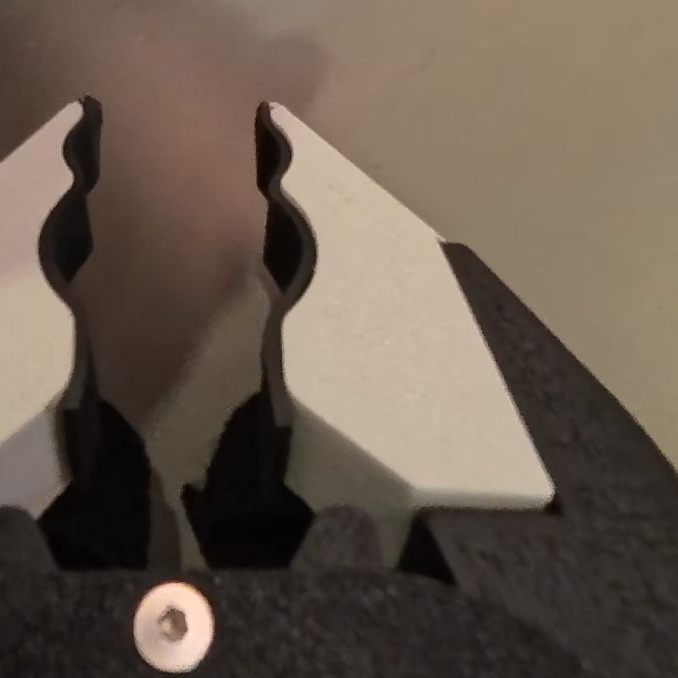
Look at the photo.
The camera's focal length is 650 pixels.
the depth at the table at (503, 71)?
159 mm
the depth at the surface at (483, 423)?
79 mm
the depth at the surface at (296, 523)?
149 mm
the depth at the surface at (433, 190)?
157 mm
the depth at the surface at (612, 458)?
78 mm
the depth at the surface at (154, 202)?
176 mm
